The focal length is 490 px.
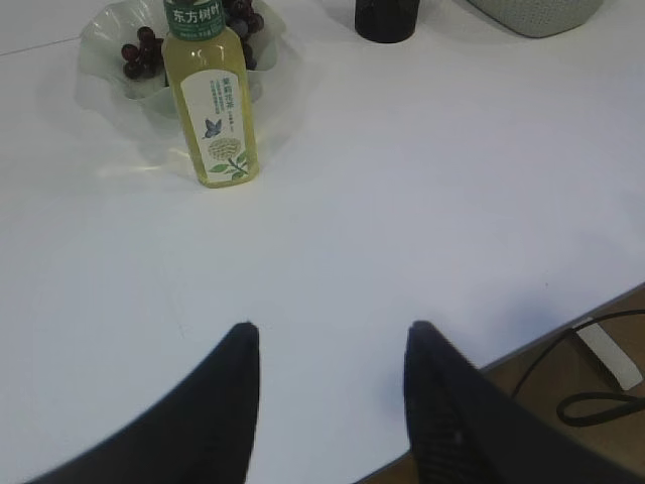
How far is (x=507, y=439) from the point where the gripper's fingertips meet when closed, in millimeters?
54

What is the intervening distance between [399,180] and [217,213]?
178mm

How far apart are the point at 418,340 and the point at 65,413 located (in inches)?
12.95

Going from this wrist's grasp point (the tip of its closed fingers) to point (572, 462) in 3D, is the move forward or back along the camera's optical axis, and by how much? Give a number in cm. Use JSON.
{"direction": "back", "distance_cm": 5.5}

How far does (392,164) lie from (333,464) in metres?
0.284

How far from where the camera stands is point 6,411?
13.64 inches

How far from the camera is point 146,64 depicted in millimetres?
572

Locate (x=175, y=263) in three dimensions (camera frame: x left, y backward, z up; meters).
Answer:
(0.126, -0.424, -0.032)

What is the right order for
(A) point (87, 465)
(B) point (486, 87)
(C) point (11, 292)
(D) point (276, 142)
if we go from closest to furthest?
(A) point (87, 465)
(C) point (11, 292)
(D) point (276, 142)
(B) point (486, 87)

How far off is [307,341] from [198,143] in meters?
0.194

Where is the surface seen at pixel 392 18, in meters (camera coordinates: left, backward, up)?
(-0.085, -0.612, 0.254)

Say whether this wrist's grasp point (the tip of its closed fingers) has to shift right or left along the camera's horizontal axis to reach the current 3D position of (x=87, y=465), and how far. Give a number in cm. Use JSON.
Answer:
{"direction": "left", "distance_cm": 3.3}

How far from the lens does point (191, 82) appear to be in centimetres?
38.2

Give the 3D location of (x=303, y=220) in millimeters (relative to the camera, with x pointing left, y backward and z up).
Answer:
(18, -454, 5)

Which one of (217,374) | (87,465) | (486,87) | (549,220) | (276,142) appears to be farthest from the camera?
(486,87)

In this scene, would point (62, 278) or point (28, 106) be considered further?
point (28, 106)

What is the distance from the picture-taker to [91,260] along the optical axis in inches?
16.74

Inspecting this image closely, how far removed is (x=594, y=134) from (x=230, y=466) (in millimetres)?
550

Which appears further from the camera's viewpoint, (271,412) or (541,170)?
(541,170)

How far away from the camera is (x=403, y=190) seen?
1.567 feet

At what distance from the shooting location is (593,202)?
0.470m

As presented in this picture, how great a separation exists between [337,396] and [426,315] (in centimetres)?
9.7

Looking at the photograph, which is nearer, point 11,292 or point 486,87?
point 11,292

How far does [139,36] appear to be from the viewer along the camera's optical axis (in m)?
0.562

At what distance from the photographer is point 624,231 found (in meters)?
0.449

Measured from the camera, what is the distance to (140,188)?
47.7cm

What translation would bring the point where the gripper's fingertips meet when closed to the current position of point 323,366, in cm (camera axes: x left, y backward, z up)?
(0.2, -24.8, -7.3)
